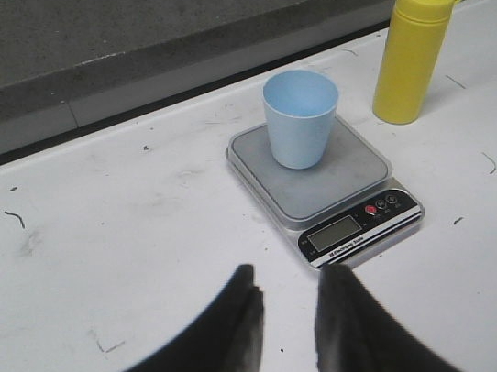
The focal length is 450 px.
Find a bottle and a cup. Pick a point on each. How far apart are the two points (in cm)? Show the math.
Bottle: pixel (420, 16), depth ≈ 47.9 cm
Cup: pixel (300, 98), depth ≈ 46.5 cm
Offset in the image plane ≈ 15.5 cm
Depth offset = 47.9 − 46.5 = 1.4 cm
Straight-line distance = √(offset in the image plane² + depth offset²) = √(15.5² + 1.4²) = 15.6 cm
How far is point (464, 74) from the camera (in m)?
0.675
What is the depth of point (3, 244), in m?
0.452
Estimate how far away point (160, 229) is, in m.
0.469
